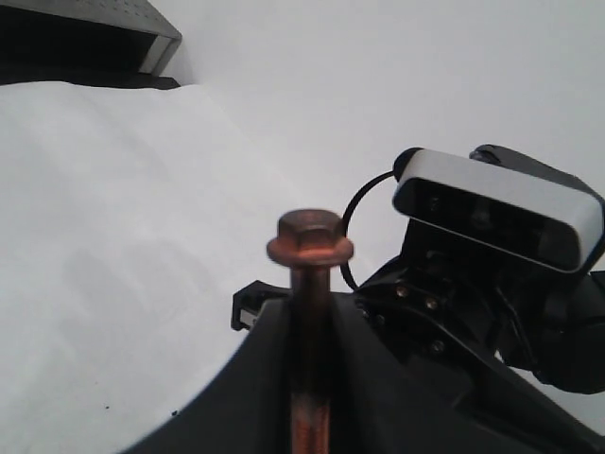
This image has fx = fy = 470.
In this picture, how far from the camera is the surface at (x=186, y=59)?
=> 80.6 cm.
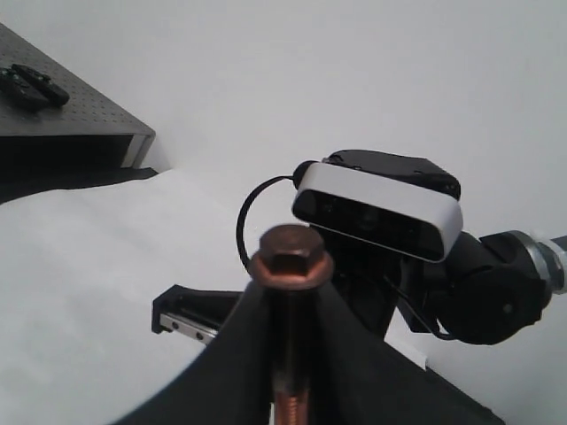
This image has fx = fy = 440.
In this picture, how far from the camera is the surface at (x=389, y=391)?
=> 6.7 cm.
